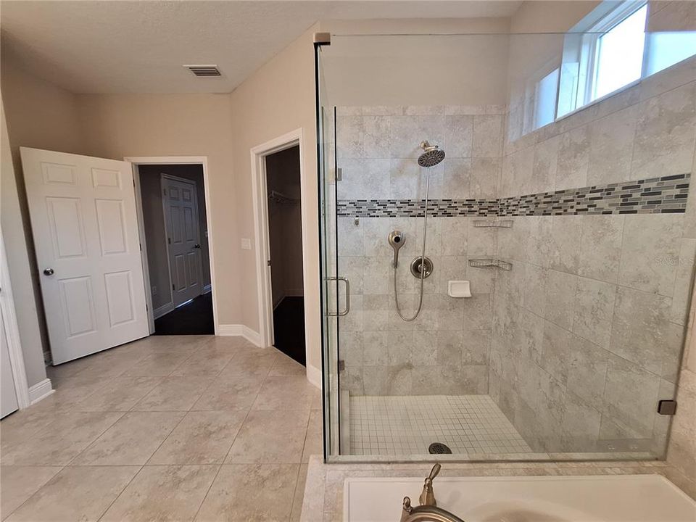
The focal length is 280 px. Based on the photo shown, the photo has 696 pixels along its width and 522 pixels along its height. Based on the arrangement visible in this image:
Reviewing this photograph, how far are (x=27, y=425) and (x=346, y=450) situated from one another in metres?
2.17

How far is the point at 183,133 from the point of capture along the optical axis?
9.93 feet

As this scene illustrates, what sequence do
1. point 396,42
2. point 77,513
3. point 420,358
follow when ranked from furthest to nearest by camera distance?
point 420,358 > point 396,42 > point 77,513

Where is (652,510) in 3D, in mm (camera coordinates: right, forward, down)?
(1122, 1030, 922)

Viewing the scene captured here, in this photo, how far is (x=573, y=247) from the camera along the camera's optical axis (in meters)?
1.46

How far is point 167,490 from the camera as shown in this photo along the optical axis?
4.64 feet

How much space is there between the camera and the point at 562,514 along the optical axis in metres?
1.04

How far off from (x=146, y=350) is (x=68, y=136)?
236 centimetres

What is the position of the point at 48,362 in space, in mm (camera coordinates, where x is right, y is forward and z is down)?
(-2819, 2625, 958)

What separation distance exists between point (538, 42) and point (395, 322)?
2.01 metres

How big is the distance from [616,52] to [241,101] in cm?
288

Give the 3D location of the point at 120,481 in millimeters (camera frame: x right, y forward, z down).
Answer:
(-1196, 1469, 1158)

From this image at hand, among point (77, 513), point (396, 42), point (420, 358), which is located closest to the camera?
point (77, 513)

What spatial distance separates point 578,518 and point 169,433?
214cm

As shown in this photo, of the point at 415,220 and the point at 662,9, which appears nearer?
the point at 662,9

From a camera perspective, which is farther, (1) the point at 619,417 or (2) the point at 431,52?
(2) the point at 431,52

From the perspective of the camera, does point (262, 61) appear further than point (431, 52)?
Yes

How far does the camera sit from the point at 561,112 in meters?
1.55

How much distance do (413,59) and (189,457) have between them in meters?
2.86

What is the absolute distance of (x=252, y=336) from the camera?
317cm

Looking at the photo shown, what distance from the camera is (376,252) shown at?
2070mm

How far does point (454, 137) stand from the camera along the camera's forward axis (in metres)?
1.94

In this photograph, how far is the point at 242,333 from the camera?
334 cm
